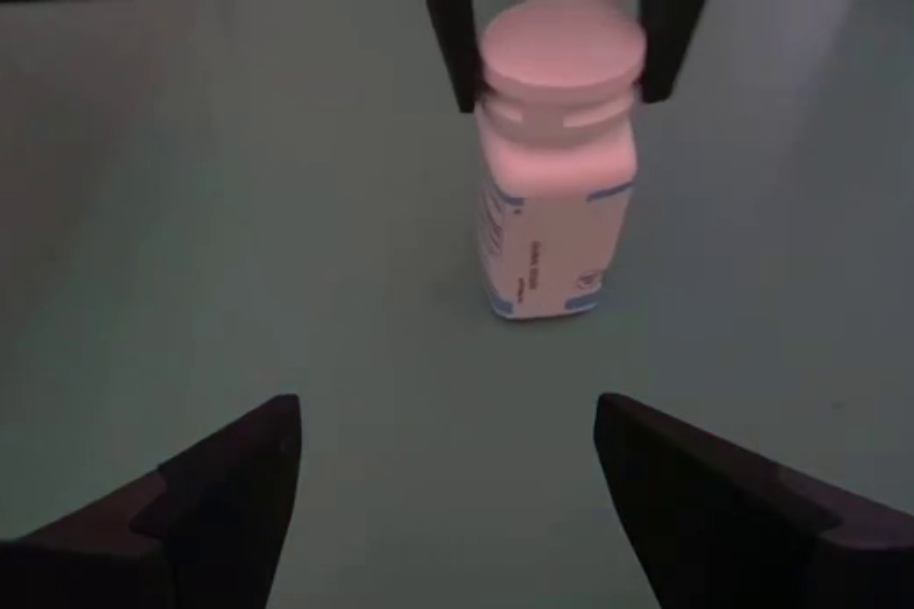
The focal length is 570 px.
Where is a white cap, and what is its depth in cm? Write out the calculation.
Position in the image: (563, 45)
Edge pixels: (482, 52), (643, 52)
Size in the image = 643 − 482 = 161 px
Physical size ≈ 3.7 cm
Depth = focal length × physical size ÷ size in the image = 570 × 3.7 ÷ 161 = 13.1 cm
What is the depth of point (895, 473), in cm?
15.5
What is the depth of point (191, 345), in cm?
21.1
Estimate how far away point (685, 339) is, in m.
0.186
